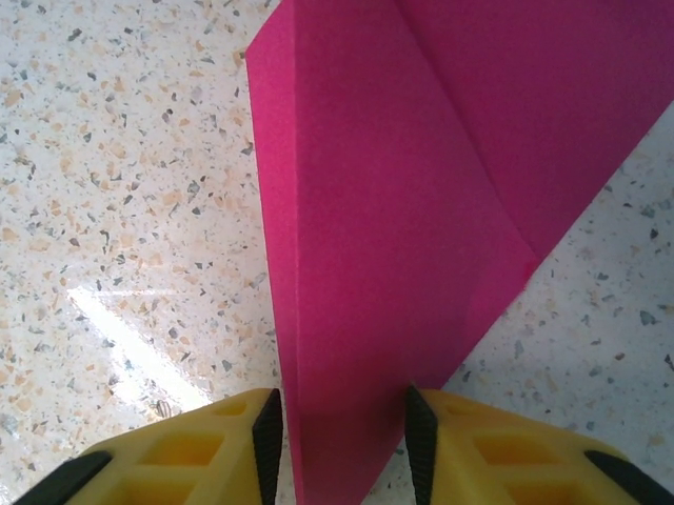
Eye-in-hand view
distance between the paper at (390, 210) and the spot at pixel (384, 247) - 0.009 meters
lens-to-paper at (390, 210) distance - 0.097 meters
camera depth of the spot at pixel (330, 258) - 0.096 meters
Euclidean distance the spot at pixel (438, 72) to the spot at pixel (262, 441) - 0.090 meters
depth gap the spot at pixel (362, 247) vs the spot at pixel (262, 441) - 0.022 meters
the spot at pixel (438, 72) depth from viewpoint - 0.099 meters
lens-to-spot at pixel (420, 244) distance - 0.099 meters
